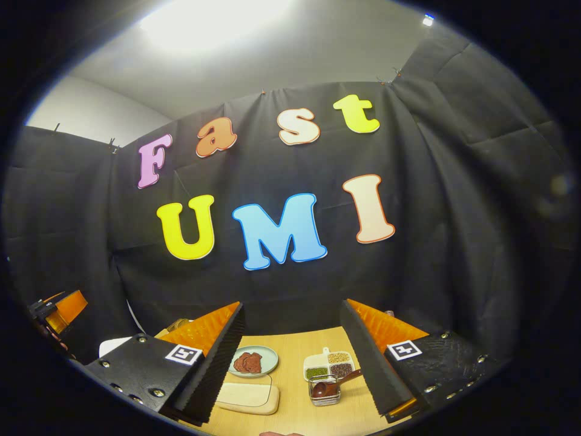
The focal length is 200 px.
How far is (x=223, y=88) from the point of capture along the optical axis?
1.707 metres

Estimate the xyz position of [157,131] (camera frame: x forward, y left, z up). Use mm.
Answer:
(861, 804, 598)

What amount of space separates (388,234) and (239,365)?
31.77 inches

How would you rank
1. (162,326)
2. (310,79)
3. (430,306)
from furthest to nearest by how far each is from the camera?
(310,79) > (162,326) > (430,306)

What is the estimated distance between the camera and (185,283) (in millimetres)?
773

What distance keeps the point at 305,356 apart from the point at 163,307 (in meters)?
0.752

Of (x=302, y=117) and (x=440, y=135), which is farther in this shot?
(x=302, y=117)

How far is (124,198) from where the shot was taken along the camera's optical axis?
2.600 feet

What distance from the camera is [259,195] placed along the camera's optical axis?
795 mm

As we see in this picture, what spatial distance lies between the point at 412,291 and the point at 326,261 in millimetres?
431

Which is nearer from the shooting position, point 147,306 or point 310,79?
point 147,306

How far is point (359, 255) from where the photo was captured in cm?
73.7

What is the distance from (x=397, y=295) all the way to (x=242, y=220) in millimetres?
785

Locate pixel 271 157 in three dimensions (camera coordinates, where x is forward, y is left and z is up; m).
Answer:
(0.815, 0.083, 0.300)

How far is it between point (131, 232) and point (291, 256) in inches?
33.81

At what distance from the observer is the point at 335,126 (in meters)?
0.824

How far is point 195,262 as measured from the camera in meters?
0.782

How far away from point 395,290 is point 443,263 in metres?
0.258

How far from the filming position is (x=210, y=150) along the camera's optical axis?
2.703 ft

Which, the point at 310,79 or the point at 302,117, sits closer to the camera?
the point at 302,117

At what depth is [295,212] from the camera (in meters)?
0.778

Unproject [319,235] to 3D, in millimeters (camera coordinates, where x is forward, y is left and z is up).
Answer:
(762, -114, -77)

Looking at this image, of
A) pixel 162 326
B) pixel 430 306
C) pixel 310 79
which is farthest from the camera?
pixel 310 79
